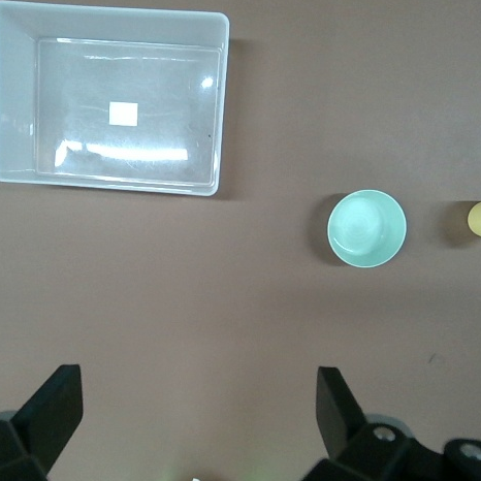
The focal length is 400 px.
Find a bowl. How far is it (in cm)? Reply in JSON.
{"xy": [109, 95], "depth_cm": 62.9}
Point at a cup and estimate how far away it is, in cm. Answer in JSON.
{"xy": [366, 229], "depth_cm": 64.2}
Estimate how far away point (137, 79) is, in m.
0.626
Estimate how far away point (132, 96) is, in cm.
62.8
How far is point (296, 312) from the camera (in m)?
0.657
